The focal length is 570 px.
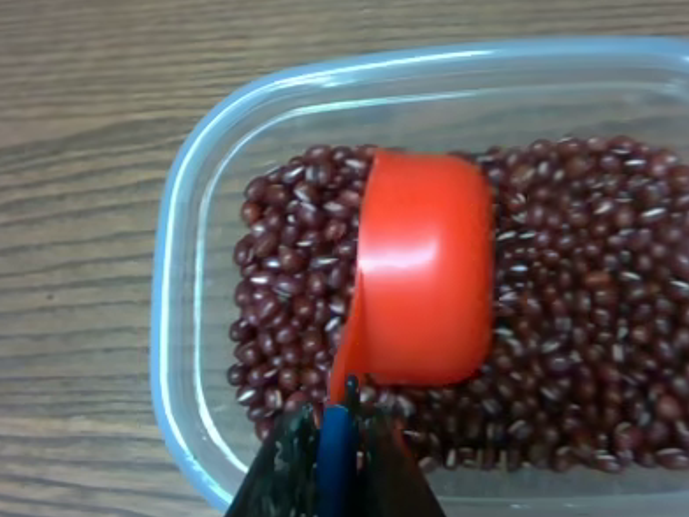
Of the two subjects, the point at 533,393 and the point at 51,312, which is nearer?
the point at 533,393

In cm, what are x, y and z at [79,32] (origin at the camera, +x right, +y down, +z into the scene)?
(-11.7, -10.0, 24.9)

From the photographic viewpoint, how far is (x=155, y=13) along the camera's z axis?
24.5cm

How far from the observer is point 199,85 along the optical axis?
0.234m

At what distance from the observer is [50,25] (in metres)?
0.253

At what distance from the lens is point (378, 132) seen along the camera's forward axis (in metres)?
0.163

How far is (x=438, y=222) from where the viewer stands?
128mm

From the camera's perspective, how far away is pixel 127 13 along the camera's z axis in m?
0.247

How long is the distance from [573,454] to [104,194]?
0.193 meters

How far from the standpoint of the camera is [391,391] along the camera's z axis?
6.20 inches

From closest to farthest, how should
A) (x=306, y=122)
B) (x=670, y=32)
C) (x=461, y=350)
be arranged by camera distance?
(x=461, y=350)
(x=306, y=122)
(x=670, y=32)

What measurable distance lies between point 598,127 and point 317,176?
3.18 inches

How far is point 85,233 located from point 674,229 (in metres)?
0.207

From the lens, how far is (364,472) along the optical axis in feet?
0.248

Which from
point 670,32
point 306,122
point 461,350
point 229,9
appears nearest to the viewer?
point 461,350

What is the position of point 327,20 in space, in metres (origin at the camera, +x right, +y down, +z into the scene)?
(-0.007, -0.098, 0.231)

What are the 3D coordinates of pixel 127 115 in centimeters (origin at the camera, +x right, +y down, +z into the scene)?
(-9.0, -6.0, 23.7)

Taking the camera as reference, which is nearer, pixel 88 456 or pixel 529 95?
pixel 529 95

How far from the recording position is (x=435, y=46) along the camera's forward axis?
223mm

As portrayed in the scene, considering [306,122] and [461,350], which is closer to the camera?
[461,350]

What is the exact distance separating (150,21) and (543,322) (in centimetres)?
20.3

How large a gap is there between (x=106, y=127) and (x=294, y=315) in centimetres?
13.5

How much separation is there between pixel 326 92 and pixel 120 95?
133 mm
